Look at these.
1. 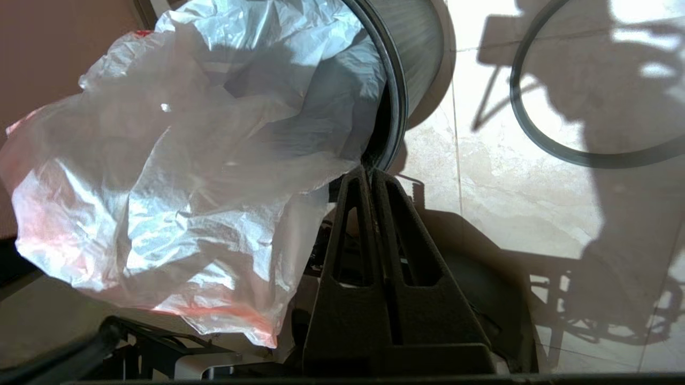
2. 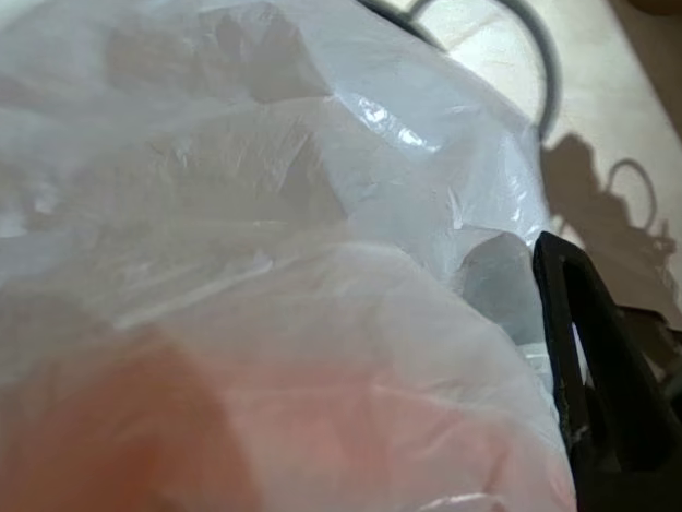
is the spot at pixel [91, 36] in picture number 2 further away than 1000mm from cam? no
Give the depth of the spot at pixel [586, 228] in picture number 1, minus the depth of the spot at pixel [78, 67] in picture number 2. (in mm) -218mm
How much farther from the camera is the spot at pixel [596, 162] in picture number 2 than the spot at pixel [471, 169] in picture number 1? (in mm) 440mm
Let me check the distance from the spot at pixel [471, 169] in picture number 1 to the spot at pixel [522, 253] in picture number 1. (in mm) roughly 187mm
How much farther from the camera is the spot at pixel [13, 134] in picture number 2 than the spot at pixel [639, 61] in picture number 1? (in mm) 345mm
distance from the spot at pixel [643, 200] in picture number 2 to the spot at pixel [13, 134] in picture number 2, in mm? roughly 829mm
